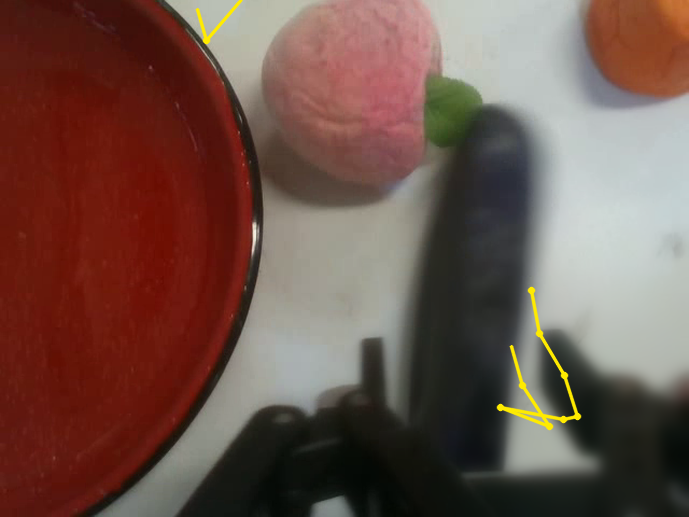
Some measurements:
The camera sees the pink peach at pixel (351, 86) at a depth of twenty-two centimetres.
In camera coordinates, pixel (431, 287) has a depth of twenty-seven centimetres.
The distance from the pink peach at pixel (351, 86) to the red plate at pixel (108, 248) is twelve centimetres.
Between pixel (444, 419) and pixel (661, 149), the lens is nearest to pixel (444, 419).
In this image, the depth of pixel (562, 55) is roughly twenty-nine centimetres.
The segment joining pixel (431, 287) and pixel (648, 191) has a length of eleven centimetres.
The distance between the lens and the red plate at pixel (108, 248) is twenty-seven centimetres.
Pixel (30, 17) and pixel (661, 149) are twenty-seven centimetres apart.
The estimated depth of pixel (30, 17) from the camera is twenty-seven centimetres.
